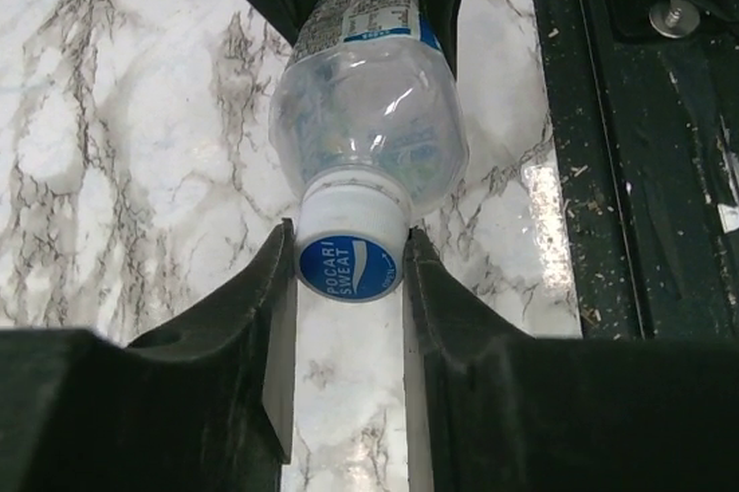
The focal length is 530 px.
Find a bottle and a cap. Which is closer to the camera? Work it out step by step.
Bottle: at (368, 129), depth ≈ 15.1 cm
Cap: at (356, 211), depth ≈ 13.0 cm
Compare the depths: 13.0 < 15.1
Closer to the camera: cap
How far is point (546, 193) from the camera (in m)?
0.307
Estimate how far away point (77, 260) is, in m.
0.324
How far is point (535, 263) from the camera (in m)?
0.293
